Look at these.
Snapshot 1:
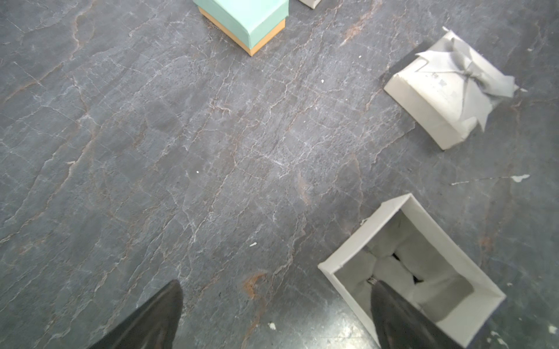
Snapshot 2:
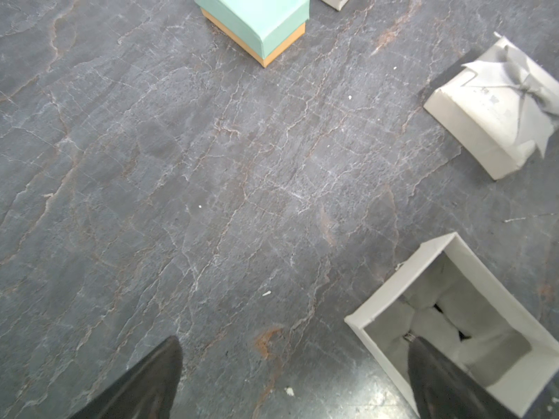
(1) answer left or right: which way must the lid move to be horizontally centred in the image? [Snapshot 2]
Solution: left
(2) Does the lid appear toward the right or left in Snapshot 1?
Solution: right
